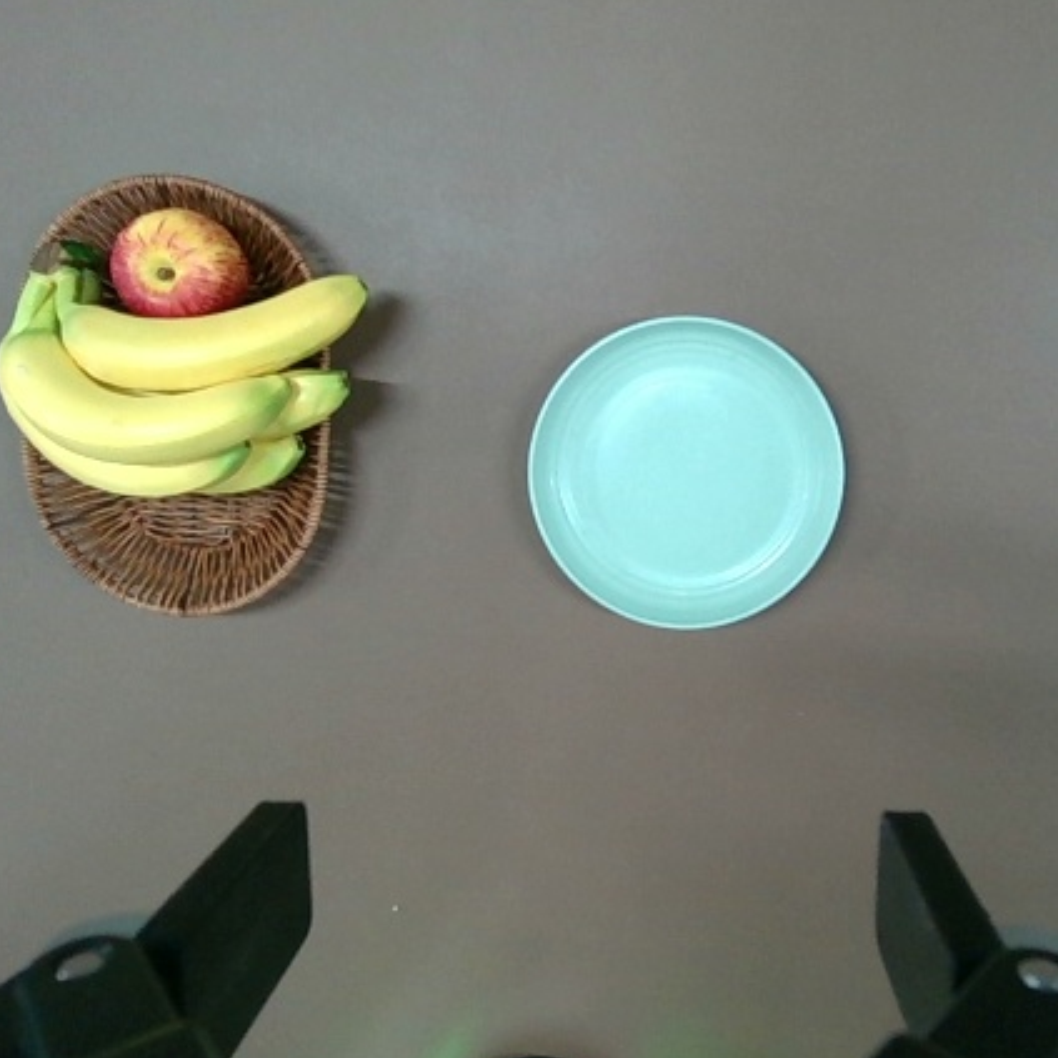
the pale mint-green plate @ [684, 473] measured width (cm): 19.9
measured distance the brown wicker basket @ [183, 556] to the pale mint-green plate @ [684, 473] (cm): 34.4
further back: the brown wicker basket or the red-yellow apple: brown wicker basket
